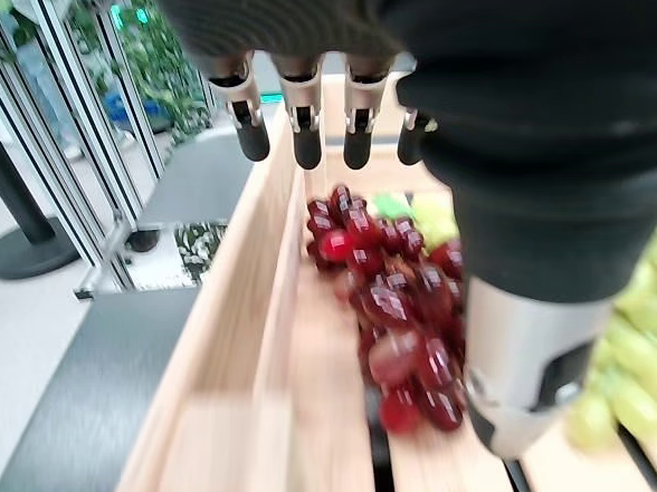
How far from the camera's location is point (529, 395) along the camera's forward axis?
2.80 inches

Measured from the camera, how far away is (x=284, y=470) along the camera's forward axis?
9.1 centimetres

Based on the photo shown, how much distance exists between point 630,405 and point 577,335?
6.30 inches

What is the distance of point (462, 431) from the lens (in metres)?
0.168

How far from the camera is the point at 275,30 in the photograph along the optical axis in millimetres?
74

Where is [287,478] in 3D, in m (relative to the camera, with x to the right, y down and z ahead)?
(-0.011, 0.063, 0.091)

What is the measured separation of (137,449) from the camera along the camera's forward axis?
94 millimetres

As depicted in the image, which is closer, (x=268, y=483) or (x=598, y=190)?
(x=598, y=190)

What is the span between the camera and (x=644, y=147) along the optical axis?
48 millimetres

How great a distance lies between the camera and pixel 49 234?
1355 mm

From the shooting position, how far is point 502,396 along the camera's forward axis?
0.074m

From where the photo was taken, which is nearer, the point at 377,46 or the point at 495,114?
the point at 495,114

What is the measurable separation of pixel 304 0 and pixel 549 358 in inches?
3.18

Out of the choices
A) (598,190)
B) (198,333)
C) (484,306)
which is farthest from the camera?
(198,333)

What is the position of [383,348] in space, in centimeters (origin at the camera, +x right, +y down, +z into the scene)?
(2.8, 5.2, 17.2)

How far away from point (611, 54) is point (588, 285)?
0.036 m

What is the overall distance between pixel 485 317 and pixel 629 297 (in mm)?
177

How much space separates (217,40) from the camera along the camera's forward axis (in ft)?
0.266

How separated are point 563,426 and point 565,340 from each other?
15.2 cm

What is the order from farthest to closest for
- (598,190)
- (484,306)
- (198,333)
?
(198,333) → (484,306) → (598,190)

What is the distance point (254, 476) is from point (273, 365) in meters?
0.078

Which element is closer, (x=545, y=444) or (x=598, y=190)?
(x=598, y=190)

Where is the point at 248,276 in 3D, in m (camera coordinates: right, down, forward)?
(-0.037, 0.014, 0.164)
